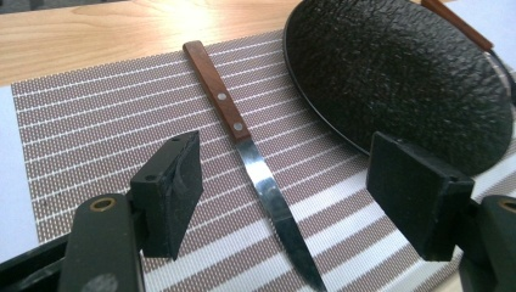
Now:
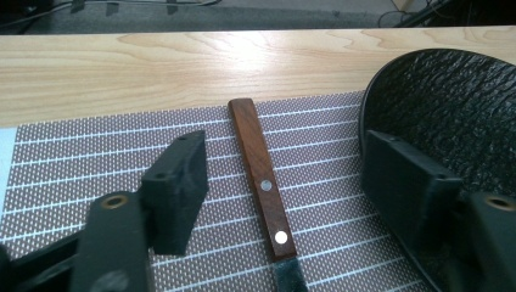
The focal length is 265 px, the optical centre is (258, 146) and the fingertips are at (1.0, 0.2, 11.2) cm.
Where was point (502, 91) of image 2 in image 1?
[388, 15]
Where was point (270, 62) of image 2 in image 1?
[211, 17]
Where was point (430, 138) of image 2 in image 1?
[338, 53]
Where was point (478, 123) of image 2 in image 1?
[374, 40]
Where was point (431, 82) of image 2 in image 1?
[336, 13]
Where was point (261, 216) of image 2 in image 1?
[222, 119]
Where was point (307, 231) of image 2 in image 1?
[257, 126]
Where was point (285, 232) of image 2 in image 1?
[241, 123]
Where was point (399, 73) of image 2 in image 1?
[311, 8]
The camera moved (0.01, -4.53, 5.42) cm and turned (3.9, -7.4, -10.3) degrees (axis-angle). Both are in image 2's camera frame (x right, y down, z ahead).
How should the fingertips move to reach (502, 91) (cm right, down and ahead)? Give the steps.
Same point in image 1: (388, 15)
Lens distortion: small
Corrected for the turn = (388, 15) rotated by (-3.9, 7.4, 10.3) degrees = (450, 57)
Parallax in x = 450 - 502 = -52 px
Pixels from centre = 450 - 258 = 192 px
Depth = (focal length × move right - pixels from centre × move ahead) / parallax = (265 × 0.01 - 192 × 5.42) / (-52) = (2.65 - 1040.64) / (-52) = -1037.99 / (-52) = 20.0 cm
Right of the camera ≈ 18.6 cm
Down from the camera ≈ -4.1 cm
Offset = (right, down, depth) - fingertips = (18.6, -4.1, 20.0) - (1.0, 0.2, 11.2) = (17.6, -4.3, 8.8) cm
Between the fingers? no
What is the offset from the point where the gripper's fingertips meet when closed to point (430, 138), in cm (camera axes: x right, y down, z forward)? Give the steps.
Same point in image 1: (338, 53)
Lens distortion: small
Corrected for the turn = (338, 53) rotated by (-3.9, 7.4, 10.3) degrees = (389, 88)
Parallax in y = 88 - 138 = -50 px
Pixels from centre = 88 - 146 = -58 px
Depth = (focal length × move down - pixels from centre × move ahead) / parallax = (265 × (-4.53) - (-58) × 5.42) / (-50) = (-1200.45 - (-314.36)) / (-50) = -886.09 / (-50) = 17.7 cm
Right of the camera = (x - centre x) × depth / focal length = (430 - 258) × 17.7 / 265 = 11.5 cm
Down from the camera = (y - centre y) × depth / focal length = (138 - 146) × 17.7 / 265 = -0.5 cm
Offset = (right, down, depth) - fingertips = (11.5, -0.5, 17.7) - (1.0, 0.2, 11.2) = (10.5, -0.7, 6.5) cm
Between the fingers? no
